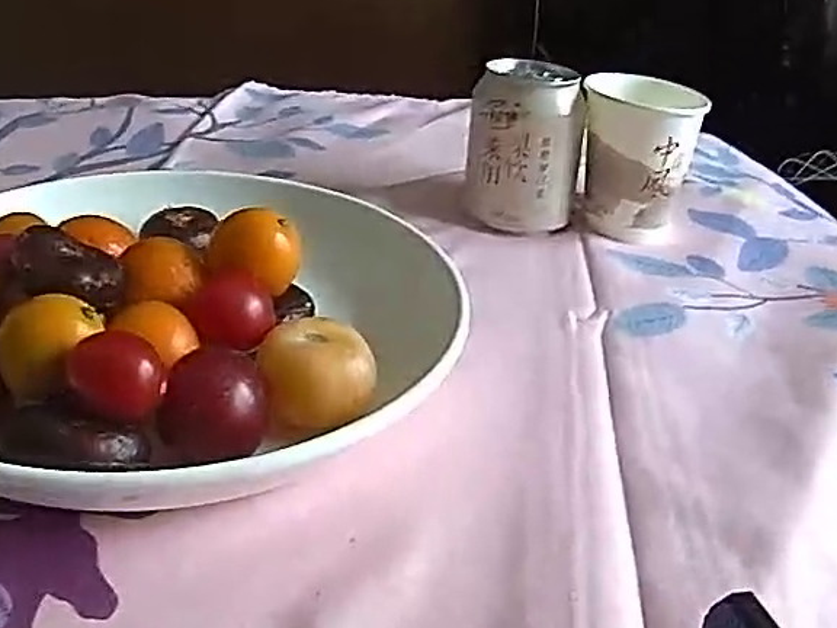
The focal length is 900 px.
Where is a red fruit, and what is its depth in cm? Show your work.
Position in the image: (218, 407)
Endpoints: (160, 404), (268, 404)
Apparent span = 268 - 160 = 108 px
True span ~ 3.3 cm
Depth = focal length * true span / apparent span = 900 * 3.3 / 108 = 27.5 cm
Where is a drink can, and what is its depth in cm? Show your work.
Position in the image: (525, 138)
Endpoints: (468, 141), (581, 151)
Apparent span = sqrt((581 - 468)**2 + (151 - 141)**2) = 113 px
True span ~ 6.3 cm
Depth = focal length * true span / apparent span = 900 * 6.3 / 113 = 50.2 cm
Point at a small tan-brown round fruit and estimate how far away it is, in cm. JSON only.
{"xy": [316, 362], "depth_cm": 30.0}
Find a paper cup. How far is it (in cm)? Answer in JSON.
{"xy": [638, 119], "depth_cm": 44.7}
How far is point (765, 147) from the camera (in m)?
1.15
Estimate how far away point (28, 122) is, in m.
0.61
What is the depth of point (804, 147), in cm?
115.0
